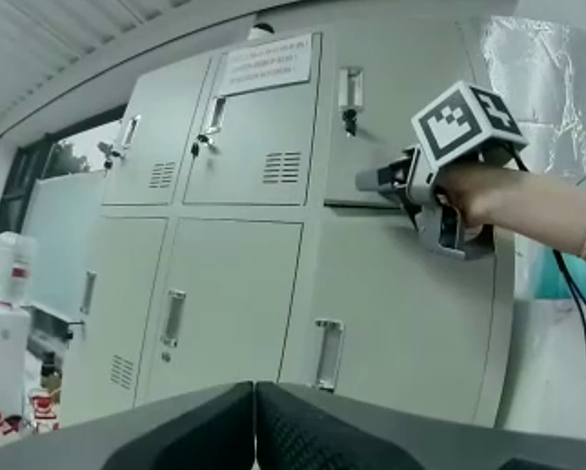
- What depth would a depth sensor at the camera report for the spot at pixel (x=359, y=255)?
(A) 665 millimetres (B) 1684 millimetres (C) 1058 millimetres (D) 417 millimetres
- (D) 417 millimetres
- What's the camera depth reading for the spot at pixel (x=121, y=330)?
(A) 514 millimetres (B) 981 millimetres
- (A) 514 millimetres
- how far is it the spot at pixel (x=259, y=148) to the spot at pixel (x=388, y=62)
(A) 311 millimetres (B) 164 millimetres
- (A) 311 millimetres
- camera to the spot at pixel (x=344, y=117) distance pls
(A) 222 millimetres (B) 1038 millimetres (C) 481 millimetres (D) 103 millimetres
- (C) 481 millimetres
